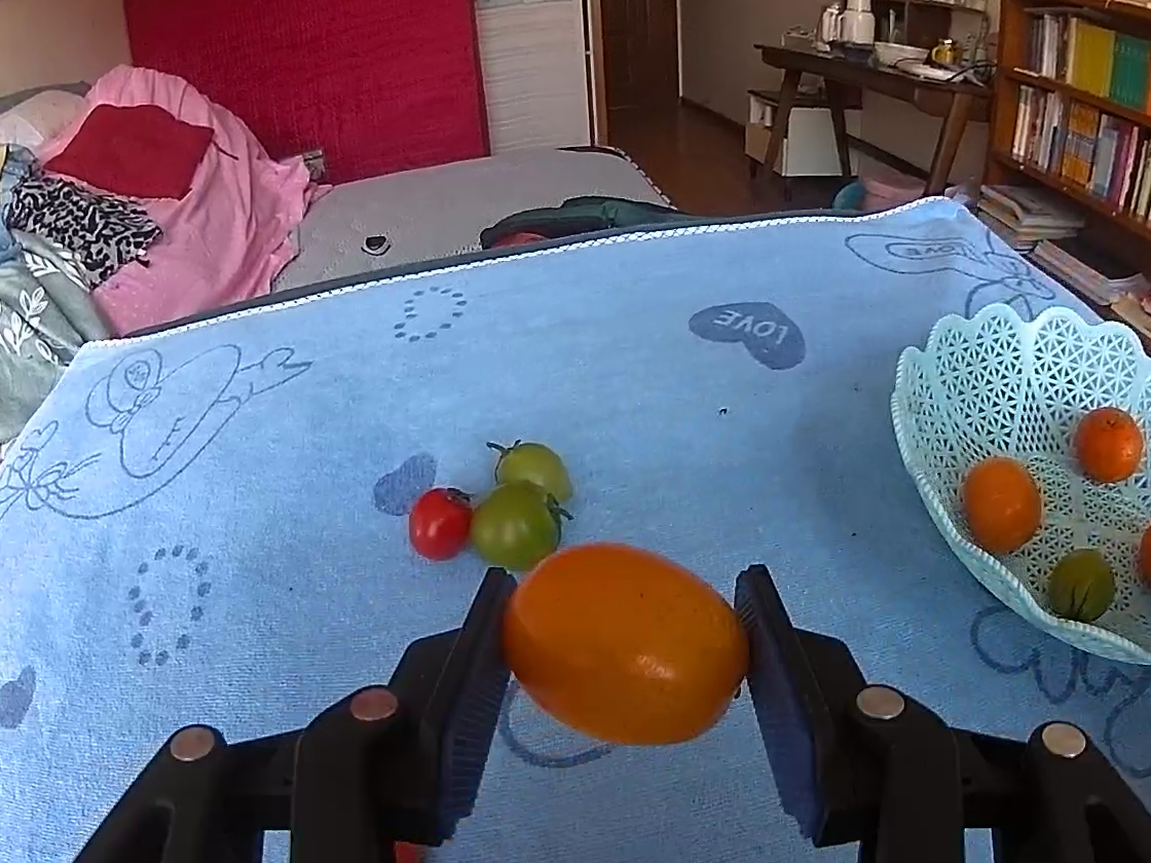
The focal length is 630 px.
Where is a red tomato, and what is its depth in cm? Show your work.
Location: (440, 524)
Endpoints: (440, 487), (440, 561)
Size in pixels = 561 - 487 = 74 px
Physical size ≈ 3.0 cm
Distance = focal length · physical size / size in pixels = 630 · 3.0 / 74 = 25.5 cm
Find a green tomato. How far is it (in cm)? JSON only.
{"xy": [1081, 583], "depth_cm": 18.9}
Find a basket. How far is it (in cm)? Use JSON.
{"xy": [1023, 381], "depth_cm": 28.6}
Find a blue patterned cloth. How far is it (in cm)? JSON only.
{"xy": [221, 668], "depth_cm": 19.7}
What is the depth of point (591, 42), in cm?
288.1
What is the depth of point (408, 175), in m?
1.99
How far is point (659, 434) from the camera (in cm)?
30.4
